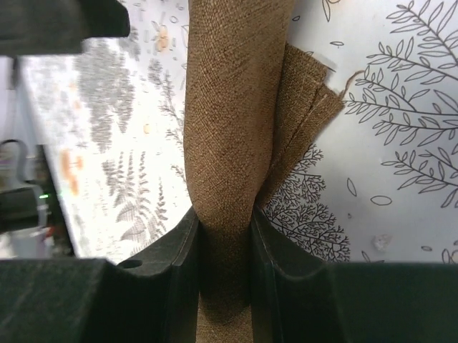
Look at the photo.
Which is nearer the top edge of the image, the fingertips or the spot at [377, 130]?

The spot at [377, 130].

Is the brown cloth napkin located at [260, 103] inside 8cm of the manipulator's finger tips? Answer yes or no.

Yes.

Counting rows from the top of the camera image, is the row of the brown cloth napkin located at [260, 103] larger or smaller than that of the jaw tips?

Smaller.

